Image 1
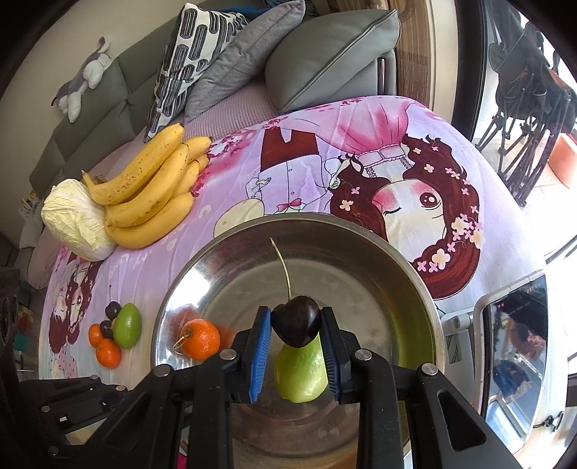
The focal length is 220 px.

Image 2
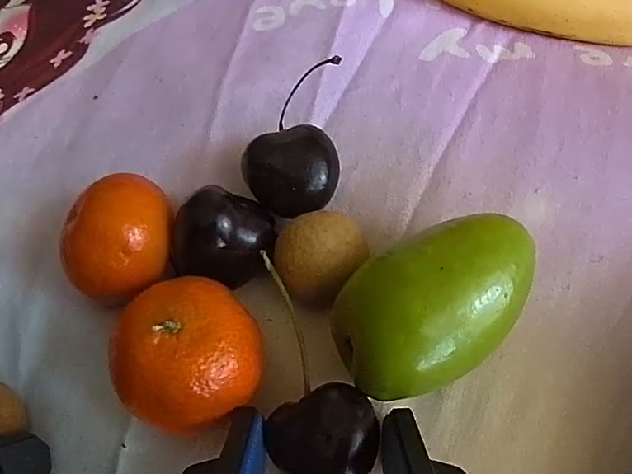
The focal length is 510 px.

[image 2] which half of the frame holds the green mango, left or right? Right.
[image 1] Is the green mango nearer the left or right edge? Left.
